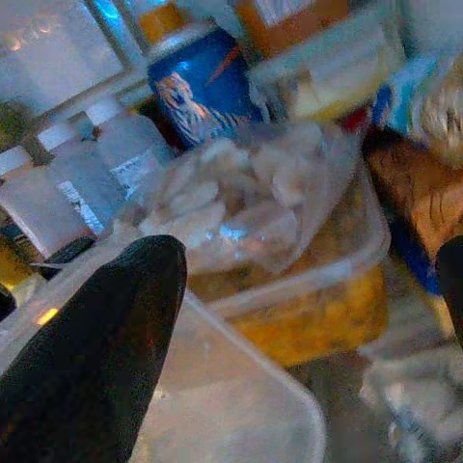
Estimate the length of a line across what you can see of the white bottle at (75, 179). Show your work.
True size ≈ 3.6 cm
Endpoints: (59, 189), (103, 163)
Apparent size = √((103 − 59)² + (189 − 163)²) = 51 px
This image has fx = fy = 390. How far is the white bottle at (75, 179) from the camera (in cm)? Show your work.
Distance from the camera = focal length × true size / apparent size = 390 × 3.6 / 51 = 27.5 cm
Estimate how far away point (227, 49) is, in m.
0.239
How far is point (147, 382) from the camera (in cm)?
7.5
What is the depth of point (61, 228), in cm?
28.0
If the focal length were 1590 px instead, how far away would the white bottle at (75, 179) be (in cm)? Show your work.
Distance from the camera = focal length × true size / apparent size = 1590 × 3.6 / 51 = 112.2 cm
